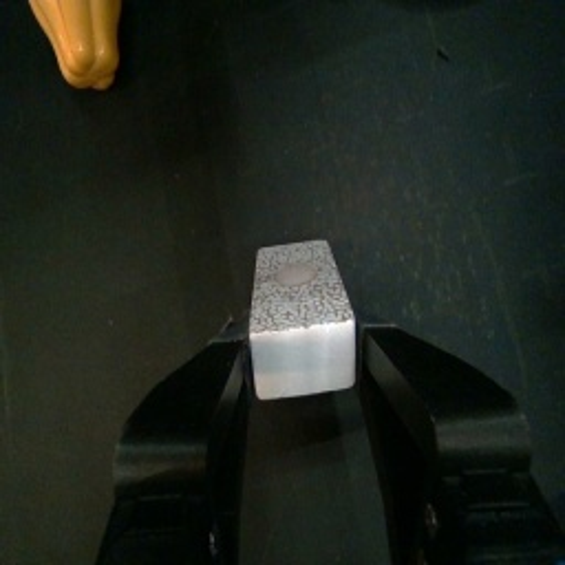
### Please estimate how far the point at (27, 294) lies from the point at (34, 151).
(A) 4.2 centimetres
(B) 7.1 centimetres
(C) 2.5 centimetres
(B)

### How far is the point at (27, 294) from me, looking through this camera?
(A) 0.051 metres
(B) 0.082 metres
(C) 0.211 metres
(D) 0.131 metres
(C)

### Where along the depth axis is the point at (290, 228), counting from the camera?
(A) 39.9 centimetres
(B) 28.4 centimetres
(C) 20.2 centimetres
(C)

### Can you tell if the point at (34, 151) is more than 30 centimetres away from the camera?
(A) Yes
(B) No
(B)

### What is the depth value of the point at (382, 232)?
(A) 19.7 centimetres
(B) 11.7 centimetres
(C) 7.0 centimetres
(A)

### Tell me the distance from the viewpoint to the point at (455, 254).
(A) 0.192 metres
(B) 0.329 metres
(A)

